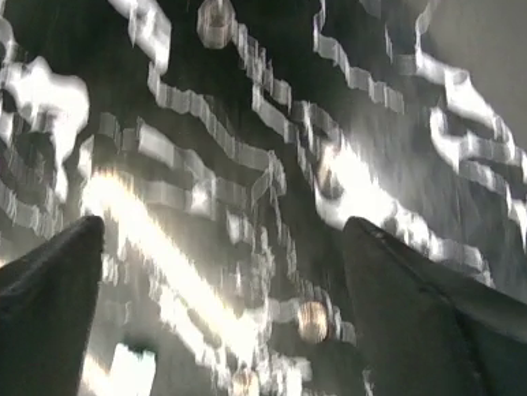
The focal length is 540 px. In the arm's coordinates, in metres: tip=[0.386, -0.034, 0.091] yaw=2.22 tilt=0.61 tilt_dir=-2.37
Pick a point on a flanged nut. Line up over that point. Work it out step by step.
Flanged nut: pixel (215, 12)
Spot straight below the gripper: (239, 158)
Gap right in the picture ~ -0.009 m
Gap up in the picture ~ 0.059 m
Picture right, in the arm's axes = (cos(yaw), sin(yaw)) = (cos(2.22), sin(2.22)) = (-0.605, 0.797)
Picture up, in the arm's axes = (-sin(yaw), cos(yaw)) = (-0.797, -0.605)
Move = gap right * picture right + gap up * picture up = -0.009 * (-0.605, 0.797) + 0.059 * (-0.797, -0.605) = (-0.042, -0.043) m
Target = tip + move = (0.386, -0.034) + (-0.042, -0.043) = (0.344, -0.077) m
Distance to move = sqrt((-0.042)**2 + (-0.043)**2) = 0.060 m
Lined up already (within 0.02 m)? 0.060 >= 0.02, so no
